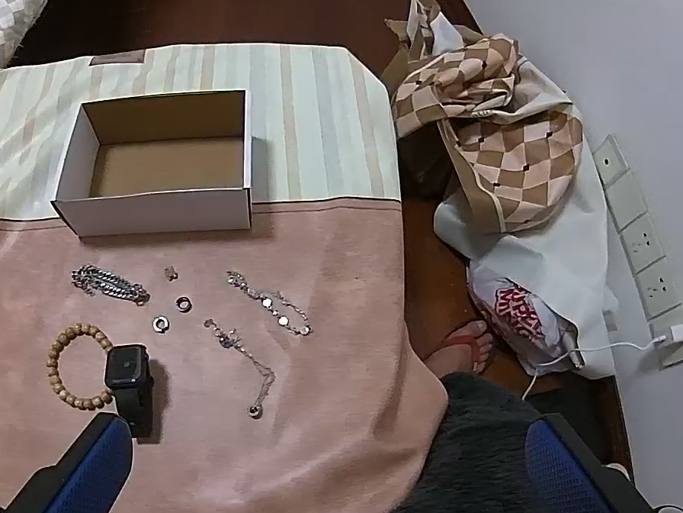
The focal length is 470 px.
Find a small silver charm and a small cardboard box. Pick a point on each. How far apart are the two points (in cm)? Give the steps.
Small silver charm: pixel (270, 298), depth: about 42.0 cm
Small cardboard box: pixel (152, 161), depth: about 46.1 cm
Difference across the image: about 19.6 cm
Depth difference = 46.1 - 42.0 = 4.1 cm
Straight-line distance = sqrt(difference across the image^2 + depth difference^2) = sqrt(19.6^2 + 4.1^2) = 20.0 cm
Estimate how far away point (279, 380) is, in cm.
39.4
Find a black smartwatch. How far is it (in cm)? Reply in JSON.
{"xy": [126, 371], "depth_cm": 33.5}
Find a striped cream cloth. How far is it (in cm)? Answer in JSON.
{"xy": [322, 113], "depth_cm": 50.7}
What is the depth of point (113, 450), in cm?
9.6
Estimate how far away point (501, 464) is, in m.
0.325
